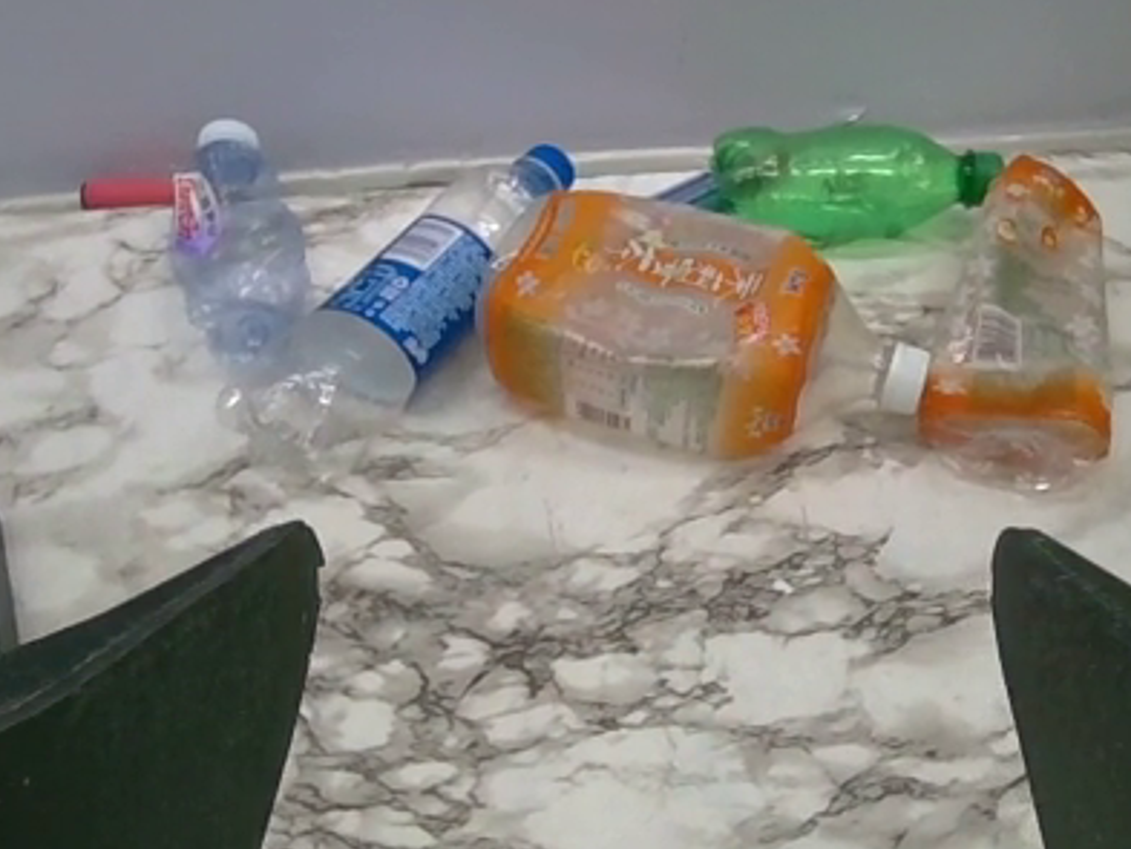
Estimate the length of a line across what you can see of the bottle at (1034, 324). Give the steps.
Real size ≈ 7.4 cm
Opposite edges: (953, 303), (1106, 344)
Size in the image = √((1106 − 953)² + (344 − 303)²) = 158 px
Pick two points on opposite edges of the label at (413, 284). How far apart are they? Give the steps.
Real size ≈ 5.2 cm
Opposite edges: (383, 254), (465, 335)
Size in the image = √((465 − 383)² + (335 − 254)²) = 115 px
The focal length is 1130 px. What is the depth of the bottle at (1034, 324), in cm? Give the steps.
Depth = focal length × real size ÷ size in the image = 1130 × 7.4 ÷ 158 = 52.9 cm
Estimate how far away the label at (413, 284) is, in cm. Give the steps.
Depth = focal length × real size ÷ size in the image = 1130 × 5.2 ÷ 115 = 51.1 cm
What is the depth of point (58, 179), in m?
0.653
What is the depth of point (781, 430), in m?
0.496
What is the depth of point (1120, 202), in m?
0.674
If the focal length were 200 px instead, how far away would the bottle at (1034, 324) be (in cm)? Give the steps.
Depth = focal length × real size ÷ size in the image = 200 × 7.4 ÷ 158 = 9.4 cm
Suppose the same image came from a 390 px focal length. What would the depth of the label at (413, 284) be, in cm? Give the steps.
Depth = focal length × real size ÷ size in the image = 390 × 5.2 ÷ 115 = 17.6 cm
